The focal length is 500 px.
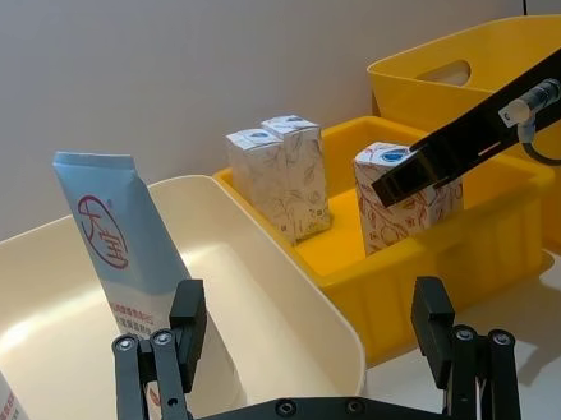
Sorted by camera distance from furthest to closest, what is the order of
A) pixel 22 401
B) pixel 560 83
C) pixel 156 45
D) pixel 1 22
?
pixel 156 45
pixel 1 22
pixel 22 401
pixel 560 83

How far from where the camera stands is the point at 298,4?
0.470 meters

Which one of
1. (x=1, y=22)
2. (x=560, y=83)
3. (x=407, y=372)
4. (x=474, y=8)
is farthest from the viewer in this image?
(x=474, y=8)

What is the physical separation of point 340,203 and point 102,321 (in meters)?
0.246

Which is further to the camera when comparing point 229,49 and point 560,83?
point 229,49

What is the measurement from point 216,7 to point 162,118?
110mm

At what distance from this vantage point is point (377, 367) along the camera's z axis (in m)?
0.307

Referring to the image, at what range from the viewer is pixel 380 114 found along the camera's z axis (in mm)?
511

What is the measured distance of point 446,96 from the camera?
38.7cm

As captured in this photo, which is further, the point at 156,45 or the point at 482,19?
the point at 482,19

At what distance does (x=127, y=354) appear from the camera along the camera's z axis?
0.498 feet

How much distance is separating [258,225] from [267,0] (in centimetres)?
23.7

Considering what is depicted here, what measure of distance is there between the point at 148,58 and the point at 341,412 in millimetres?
388

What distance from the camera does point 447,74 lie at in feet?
1.810

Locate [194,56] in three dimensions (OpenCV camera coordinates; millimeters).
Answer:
(-77, -138, 452)

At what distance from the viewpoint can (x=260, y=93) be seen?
48.5 centimetres

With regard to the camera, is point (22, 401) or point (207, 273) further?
point (207, 273)

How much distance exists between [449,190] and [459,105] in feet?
0.370

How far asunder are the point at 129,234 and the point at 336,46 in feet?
1.143

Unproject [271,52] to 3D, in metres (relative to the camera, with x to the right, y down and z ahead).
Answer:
(-0.008, -0.150, 0.476)

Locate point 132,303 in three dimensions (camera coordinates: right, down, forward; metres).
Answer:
(-0.072, 0.045, 0.246)

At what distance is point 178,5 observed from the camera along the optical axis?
17.07 inches

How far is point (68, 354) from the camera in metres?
0.402
